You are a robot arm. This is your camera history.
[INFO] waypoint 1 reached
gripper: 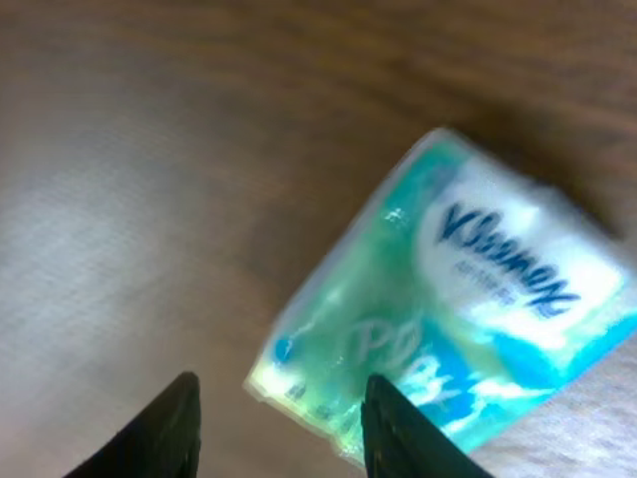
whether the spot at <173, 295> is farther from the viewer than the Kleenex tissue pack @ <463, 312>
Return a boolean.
true

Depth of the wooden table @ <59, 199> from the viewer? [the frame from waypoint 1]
about 14.3 centimeters

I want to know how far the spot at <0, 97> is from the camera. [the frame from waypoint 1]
about 13.6 centimeters

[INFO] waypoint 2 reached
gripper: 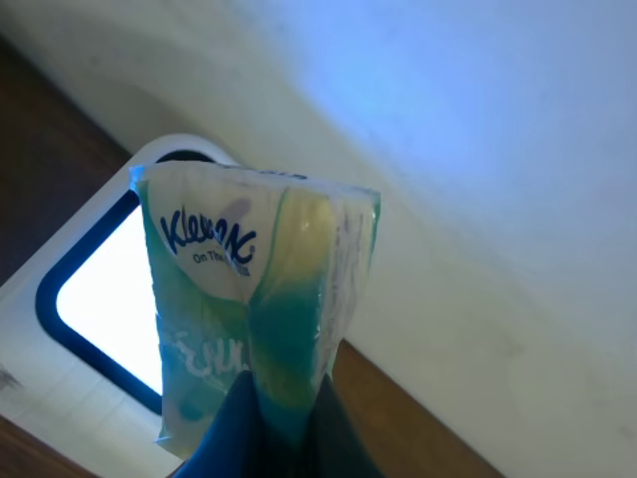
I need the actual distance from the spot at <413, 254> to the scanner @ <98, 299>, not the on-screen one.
about 15.4 centimeters

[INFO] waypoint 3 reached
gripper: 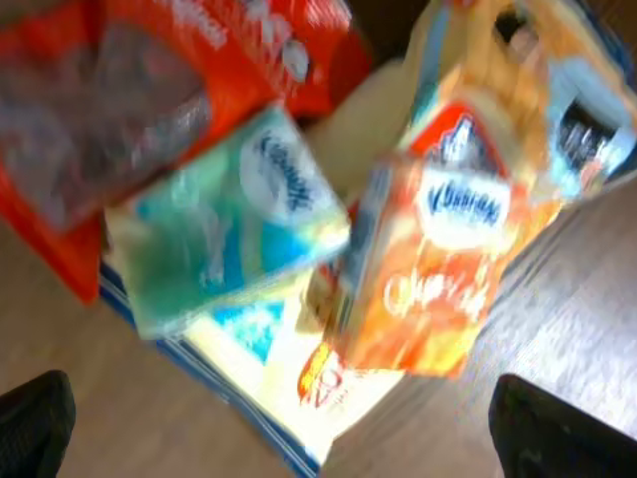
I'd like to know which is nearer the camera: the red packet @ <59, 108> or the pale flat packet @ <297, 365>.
the red packet

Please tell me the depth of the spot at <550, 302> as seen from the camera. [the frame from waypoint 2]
about 22.3 centimeters

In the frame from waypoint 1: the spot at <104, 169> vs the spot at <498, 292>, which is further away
the spot at <104, 169>

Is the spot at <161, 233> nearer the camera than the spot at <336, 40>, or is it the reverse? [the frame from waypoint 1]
the spot at <336, 40>

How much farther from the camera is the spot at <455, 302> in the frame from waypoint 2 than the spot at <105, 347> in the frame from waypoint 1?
8.8 centimeters

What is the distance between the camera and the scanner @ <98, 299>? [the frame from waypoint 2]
about 14.7 centimeters

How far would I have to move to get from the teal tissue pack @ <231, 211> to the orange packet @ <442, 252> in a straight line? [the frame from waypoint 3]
about 7.1 centimeters

